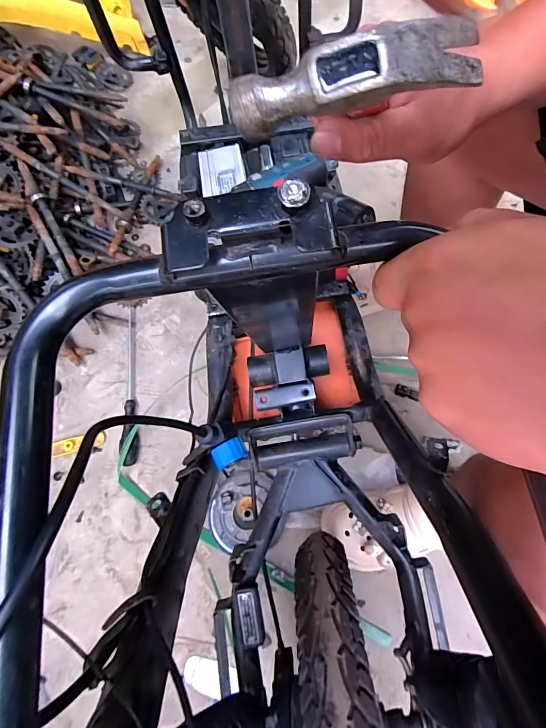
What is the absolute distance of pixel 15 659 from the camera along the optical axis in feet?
0.511

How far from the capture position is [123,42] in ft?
3.099

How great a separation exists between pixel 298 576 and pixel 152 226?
0.732m

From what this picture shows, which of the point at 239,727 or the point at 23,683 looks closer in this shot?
the point at 23,683

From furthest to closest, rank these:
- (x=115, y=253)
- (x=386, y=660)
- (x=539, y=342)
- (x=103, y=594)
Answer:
(x=115, y=253), (x=103, y=594), (x=386, y=660), (x=539, y=342)

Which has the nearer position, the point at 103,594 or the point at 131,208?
the point at 103,594

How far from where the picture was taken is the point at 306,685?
37.2 cm

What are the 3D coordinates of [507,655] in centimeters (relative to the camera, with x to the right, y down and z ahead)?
(11.3, 13.4, 19.9)

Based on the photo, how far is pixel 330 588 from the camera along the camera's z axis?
419 mm

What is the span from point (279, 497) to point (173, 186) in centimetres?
75.4

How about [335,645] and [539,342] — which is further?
[335,645]

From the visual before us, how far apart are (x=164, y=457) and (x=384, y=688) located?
0.489 m

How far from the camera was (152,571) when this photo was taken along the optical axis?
0.979 ft

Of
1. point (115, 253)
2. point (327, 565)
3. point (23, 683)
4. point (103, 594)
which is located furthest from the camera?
point (115, 253)

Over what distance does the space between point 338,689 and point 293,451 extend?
201mm

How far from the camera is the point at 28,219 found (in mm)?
785

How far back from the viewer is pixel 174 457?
757 millimetres

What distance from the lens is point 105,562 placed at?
0.747m

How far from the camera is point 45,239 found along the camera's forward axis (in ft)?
2.550

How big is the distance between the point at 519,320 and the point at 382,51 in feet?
0.346

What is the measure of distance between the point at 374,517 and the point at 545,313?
1.325ft

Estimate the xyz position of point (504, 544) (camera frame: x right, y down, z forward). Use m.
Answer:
(0.149, 0.111, 0.256)

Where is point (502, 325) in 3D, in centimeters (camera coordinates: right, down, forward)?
(7.6, -1.3, 12.0)
